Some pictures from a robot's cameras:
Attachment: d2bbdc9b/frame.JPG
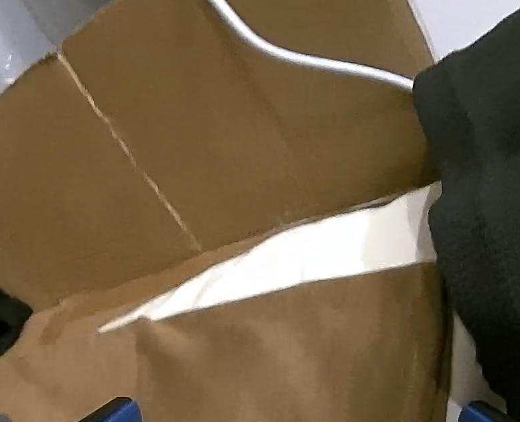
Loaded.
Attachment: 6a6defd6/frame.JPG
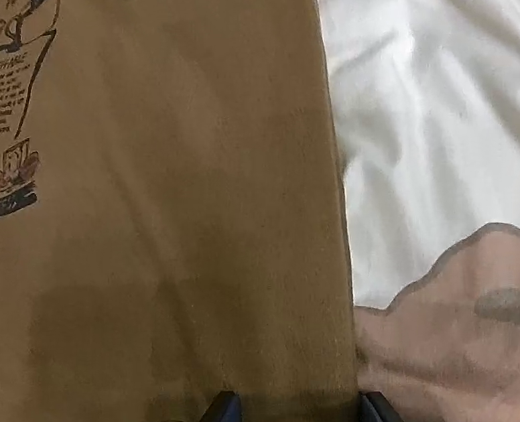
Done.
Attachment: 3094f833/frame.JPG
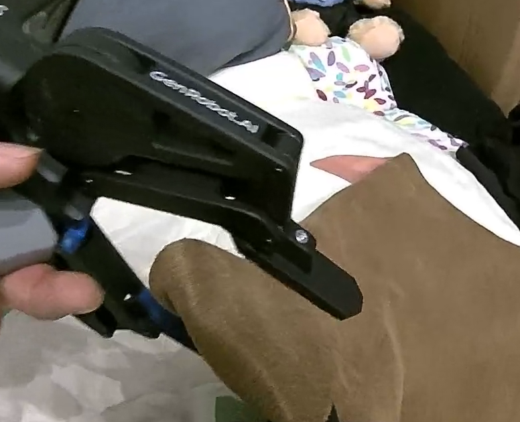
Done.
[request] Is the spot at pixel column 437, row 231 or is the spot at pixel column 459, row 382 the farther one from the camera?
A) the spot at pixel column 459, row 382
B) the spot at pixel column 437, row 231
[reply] B
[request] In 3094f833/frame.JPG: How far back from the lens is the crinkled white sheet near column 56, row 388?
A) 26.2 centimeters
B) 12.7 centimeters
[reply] A
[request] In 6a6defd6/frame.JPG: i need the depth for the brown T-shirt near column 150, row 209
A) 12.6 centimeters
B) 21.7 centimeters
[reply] B
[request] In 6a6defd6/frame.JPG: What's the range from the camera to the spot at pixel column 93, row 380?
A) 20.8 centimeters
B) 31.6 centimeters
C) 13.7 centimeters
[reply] A
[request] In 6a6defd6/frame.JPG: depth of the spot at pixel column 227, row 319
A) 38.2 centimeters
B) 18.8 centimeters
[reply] B
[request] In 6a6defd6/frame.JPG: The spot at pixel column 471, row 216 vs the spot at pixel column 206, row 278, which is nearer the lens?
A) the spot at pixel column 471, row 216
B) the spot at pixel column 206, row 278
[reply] A
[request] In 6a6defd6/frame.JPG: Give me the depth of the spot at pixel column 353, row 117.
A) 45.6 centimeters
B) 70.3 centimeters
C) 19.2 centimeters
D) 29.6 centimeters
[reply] C
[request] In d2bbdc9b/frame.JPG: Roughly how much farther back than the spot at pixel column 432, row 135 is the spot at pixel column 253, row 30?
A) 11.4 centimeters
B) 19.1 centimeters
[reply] A
